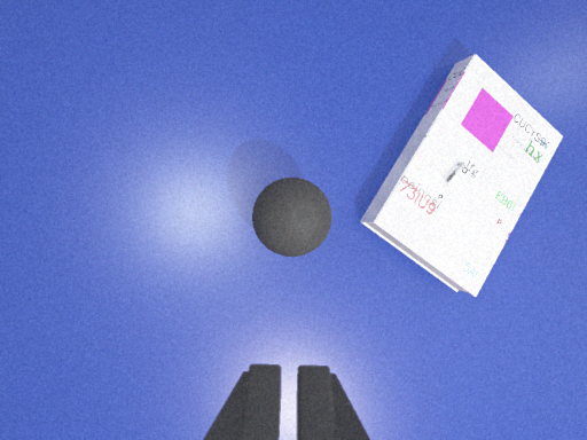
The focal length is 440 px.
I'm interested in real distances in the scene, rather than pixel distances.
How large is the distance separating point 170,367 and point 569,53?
0.54 metres

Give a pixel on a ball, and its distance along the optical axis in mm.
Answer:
[291,217], 337 mm

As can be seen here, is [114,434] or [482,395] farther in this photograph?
[482,395]

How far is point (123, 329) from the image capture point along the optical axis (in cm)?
36.4

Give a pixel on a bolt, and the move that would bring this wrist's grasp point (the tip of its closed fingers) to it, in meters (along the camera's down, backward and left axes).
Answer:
(455, 171), offset (-0.079, -0.326, -0.154)

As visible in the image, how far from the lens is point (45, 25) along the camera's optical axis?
34.2 centimetres

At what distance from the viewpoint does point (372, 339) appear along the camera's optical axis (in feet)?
1.42

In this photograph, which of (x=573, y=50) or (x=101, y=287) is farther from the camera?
(x=573, y=50)

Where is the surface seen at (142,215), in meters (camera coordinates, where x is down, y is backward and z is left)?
(-0.003, -0.366, 0.125)

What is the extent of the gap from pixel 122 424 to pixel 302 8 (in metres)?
0.40

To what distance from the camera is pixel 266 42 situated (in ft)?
1.30

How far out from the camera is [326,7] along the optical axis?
0.41 m

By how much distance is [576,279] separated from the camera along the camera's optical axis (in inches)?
20.10

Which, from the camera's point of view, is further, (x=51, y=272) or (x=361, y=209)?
(x=361, y=209)

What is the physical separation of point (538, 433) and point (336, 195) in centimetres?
36.3

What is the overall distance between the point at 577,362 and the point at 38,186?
23.14 inches

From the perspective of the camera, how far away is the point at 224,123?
0.39 metres

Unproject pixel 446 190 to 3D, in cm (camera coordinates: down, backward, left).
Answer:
(-2.8, -42.1, -14.6)

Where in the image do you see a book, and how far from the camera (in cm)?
(479,191), 43.2 cm

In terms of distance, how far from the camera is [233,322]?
15.40 inches
